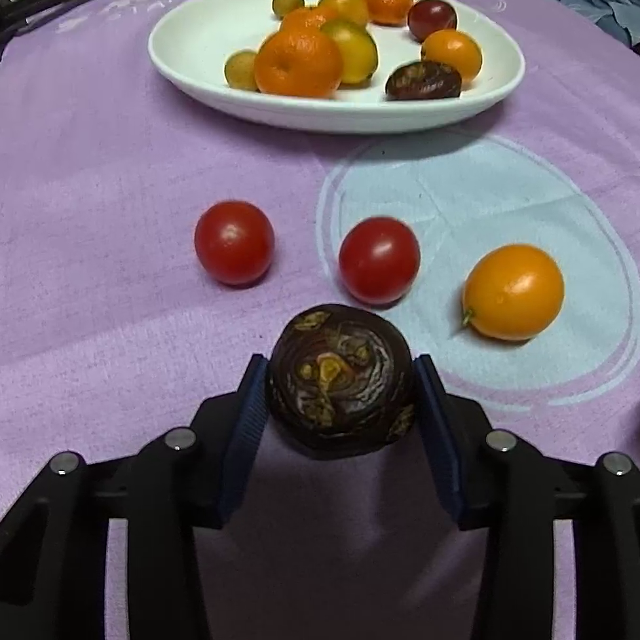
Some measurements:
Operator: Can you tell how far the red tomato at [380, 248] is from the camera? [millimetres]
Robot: 134 millimetres
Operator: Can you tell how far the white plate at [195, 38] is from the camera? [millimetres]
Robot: 252 millimetres
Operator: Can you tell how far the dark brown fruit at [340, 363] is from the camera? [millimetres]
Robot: 108 millimetres
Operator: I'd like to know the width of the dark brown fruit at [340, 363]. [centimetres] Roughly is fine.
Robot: 4 centimetres
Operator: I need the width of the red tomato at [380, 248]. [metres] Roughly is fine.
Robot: 0.03 metres
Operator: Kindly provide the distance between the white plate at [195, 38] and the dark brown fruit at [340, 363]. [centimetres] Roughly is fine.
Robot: 26 centimetres
